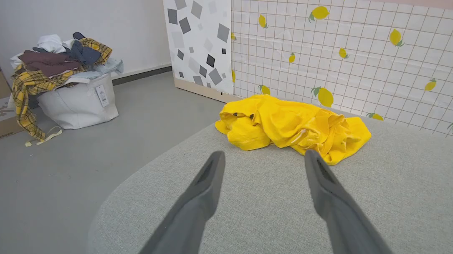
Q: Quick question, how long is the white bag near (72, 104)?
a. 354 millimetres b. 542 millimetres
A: a
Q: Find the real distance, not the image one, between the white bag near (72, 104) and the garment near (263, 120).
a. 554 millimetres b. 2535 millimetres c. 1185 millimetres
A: c
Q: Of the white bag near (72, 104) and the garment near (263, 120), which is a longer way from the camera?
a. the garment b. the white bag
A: b
